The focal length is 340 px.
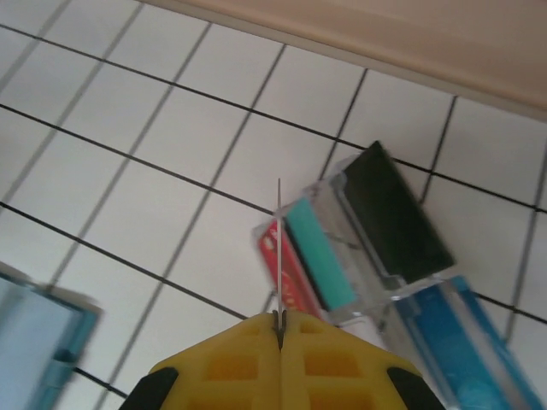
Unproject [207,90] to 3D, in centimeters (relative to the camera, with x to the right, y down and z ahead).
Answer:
(-7.5, -13.5, 38.2)

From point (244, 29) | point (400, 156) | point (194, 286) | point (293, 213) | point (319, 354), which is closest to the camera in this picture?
point (319, 354)

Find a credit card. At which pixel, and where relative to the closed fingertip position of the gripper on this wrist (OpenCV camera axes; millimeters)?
[292, 276], offset (14, 20, 180)

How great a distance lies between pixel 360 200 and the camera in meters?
0.239

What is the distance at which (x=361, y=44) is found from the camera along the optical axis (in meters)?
0.379

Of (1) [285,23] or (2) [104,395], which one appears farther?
(1) [285,23]

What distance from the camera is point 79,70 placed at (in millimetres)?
403

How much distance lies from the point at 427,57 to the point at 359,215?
9.20 inches

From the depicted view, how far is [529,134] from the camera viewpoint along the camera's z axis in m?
0.341

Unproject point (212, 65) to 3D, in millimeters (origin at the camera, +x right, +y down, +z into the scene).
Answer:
(-71, -167, 392)

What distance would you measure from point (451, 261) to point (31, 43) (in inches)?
20.66

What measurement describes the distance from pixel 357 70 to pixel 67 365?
1.341 feet

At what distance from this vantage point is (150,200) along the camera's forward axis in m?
0.344

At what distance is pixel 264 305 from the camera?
305mm

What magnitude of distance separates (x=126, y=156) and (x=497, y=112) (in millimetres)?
396

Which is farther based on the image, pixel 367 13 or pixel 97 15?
pixel 97 15

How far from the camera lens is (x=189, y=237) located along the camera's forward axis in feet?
1.080

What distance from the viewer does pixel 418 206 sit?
0.691ft

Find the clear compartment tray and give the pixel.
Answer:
(323, 195)
